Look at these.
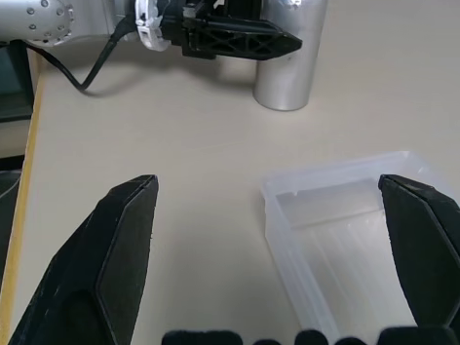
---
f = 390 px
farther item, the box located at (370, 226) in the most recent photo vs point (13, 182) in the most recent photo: Point (13, 182) in the most recent photo
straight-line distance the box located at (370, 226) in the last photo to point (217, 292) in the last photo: 10.1 centimetres
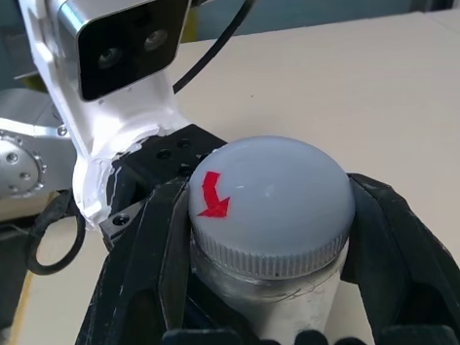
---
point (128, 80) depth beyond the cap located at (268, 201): 4.0 centimetres
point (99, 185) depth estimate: 17.4 centimetres
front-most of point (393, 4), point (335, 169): Point (335, 169)
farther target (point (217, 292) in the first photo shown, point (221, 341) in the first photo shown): Point (217, 292) in the first photo shown
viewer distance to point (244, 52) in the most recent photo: 63.8 centimetres
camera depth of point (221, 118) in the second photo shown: 46.9 centimetres
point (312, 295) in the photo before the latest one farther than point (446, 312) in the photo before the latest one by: 10.3 centimetres
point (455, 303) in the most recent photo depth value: 7.6 centimetres
